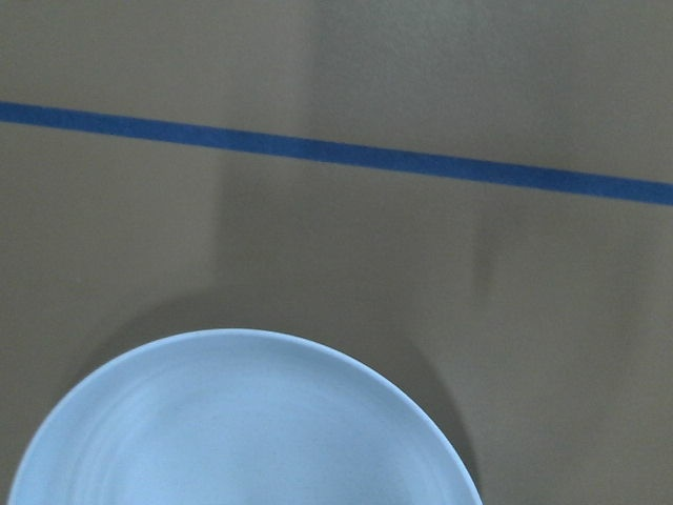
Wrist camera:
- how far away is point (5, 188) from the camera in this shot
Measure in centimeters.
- about 24.8 cm
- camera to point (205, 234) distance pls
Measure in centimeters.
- about 24.1 cm
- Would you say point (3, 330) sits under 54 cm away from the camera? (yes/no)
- yes
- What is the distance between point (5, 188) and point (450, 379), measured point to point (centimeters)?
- about 24.4 cm
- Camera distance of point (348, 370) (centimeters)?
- about 21.7 cm
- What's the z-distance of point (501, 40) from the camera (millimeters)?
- about 223 mm
